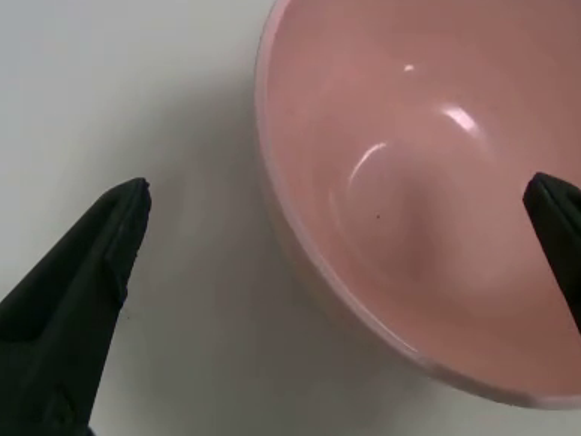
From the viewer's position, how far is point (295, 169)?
0.171 metres

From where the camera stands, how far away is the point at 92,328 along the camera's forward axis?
3.75 inches

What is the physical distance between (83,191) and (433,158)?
0.457 ft

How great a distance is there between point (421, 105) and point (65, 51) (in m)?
0.147

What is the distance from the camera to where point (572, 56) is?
177 mm

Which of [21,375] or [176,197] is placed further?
[176,197]

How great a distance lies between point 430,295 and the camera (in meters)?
0.185

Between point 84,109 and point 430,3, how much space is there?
138mm

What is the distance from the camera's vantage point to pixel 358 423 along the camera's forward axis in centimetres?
17.7

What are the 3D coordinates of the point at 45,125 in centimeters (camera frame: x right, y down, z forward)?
(-9.4, -3.5, 19.2)

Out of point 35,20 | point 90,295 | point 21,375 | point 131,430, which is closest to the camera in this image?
point 21,375

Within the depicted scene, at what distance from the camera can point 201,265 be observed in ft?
0.606

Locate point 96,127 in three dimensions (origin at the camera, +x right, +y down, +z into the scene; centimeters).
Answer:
(-7.6, -3.5, 19.5)

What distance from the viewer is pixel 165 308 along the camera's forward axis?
177 mm

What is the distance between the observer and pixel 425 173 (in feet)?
0.670

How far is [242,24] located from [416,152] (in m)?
0.099

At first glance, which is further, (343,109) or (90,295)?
(343,109)

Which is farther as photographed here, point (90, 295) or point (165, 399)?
point (165, 399)

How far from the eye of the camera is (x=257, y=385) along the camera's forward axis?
0.571 ft

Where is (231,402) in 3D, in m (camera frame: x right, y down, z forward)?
(-0.020, 0.064, 0.170)

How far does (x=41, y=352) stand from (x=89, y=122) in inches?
5.41

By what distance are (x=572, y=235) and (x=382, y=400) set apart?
0.340ft

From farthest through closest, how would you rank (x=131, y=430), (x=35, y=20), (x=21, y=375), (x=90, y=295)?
(x=35, y=20) → (x=131, y=430) → (x=90, y=295) → (x=21, y=375)
